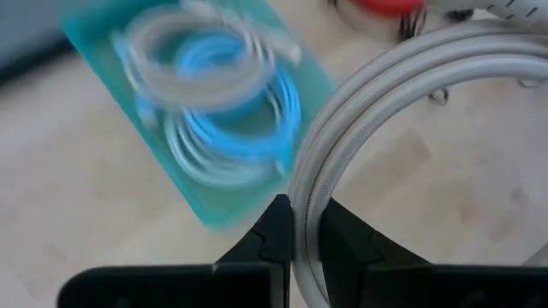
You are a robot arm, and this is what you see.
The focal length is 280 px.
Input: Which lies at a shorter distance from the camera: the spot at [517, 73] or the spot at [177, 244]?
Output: the spot at [517, 73]
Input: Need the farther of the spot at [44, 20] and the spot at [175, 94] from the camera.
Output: the spot at [44, 20]
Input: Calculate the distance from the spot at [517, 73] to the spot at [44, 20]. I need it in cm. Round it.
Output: about 43 centimeters
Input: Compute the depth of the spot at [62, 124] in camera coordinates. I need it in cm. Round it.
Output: about 30 centimeters
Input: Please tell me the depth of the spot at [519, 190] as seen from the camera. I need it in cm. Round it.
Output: about 37 centimeters
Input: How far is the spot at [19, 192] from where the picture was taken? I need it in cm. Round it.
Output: about 28 centimeters
